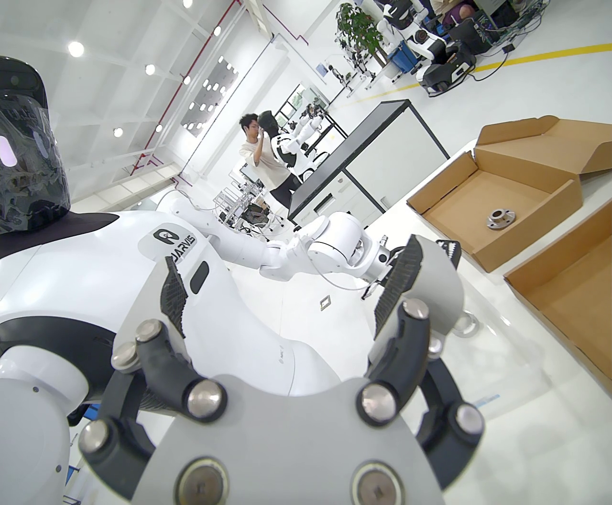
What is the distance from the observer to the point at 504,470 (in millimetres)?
257

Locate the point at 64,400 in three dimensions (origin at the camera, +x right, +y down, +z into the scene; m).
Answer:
(-0.247, 0.167, 0.235)

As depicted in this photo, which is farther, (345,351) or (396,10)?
(396,10)

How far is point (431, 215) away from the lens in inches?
26.31

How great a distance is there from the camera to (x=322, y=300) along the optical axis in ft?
6.972

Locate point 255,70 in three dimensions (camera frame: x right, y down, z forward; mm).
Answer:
(-775, -3695, 4679)

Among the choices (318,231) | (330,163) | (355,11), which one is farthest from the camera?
(355,11)

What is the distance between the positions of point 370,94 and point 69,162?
18.243 ft

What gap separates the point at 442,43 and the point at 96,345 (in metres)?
3.841

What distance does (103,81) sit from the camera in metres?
3.514

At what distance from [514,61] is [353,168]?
2.743 metres

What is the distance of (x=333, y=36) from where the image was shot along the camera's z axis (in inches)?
159.82

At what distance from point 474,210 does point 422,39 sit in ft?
10.282

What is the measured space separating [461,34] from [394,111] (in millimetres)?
3170

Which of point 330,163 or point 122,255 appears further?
point 330,163

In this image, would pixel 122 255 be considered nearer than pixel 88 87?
Yes

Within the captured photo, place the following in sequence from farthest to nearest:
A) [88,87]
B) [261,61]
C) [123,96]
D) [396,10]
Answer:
1. [261,61]
2. [123,96]
3. [88,87]
4. [396,10]

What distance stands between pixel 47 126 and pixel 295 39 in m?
5.475

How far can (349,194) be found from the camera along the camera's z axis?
109.3 centimetres

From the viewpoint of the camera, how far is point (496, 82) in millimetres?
2091

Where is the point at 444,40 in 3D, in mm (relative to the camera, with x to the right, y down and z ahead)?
(1943, -2617, 2630)

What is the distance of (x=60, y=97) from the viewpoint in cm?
312.0

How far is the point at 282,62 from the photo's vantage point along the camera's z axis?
4559 mm
